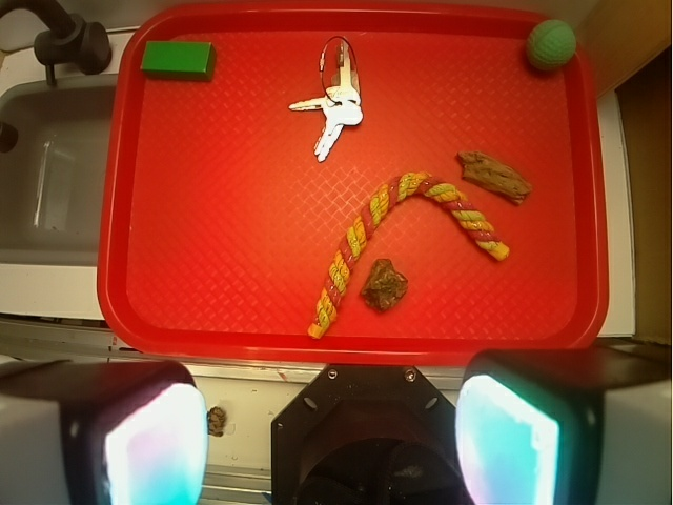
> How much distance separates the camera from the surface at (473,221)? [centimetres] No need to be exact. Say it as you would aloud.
Twenty-eight centimetres
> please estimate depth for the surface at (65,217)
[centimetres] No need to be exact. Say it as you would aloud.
Thirty centimetres
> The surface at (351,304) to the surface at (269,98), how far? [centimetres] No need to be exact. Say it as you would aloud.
Nineteen centimetres
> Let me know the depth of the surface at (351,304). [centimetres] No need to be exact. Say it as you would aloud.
Twenty-nine centimetres
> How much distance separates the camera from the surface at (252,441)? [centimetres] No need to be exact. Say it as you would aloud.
Twenty-eight centimetres
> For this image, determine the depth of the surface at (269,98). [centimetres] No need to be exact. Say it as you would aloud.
Thirty centimetres
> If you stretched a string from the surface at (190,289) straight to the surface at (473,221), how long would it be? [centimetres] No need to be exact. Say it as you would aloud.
Twenty-four centimetres
